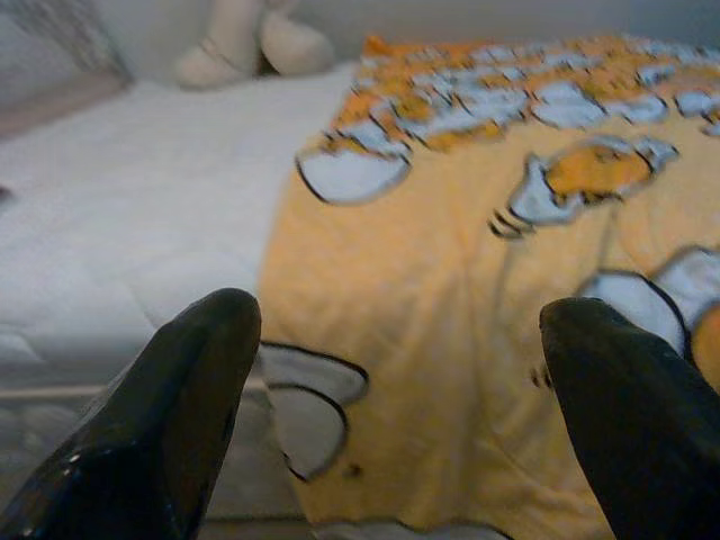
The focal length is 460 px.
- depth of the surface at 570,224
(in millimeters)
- approximately 429 millimeters
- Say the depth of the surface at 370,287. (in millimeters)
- approximately 428 millimeters
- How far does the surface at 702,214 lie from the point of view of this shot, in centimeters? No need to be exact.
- approximately 43 centimeters
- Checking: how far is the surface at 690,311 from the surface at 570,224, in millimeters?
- approximately 121 millimeters
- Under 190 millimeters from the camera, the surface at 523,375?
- no
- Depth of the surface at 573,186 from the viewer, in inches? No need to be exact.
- approximately 19 inches
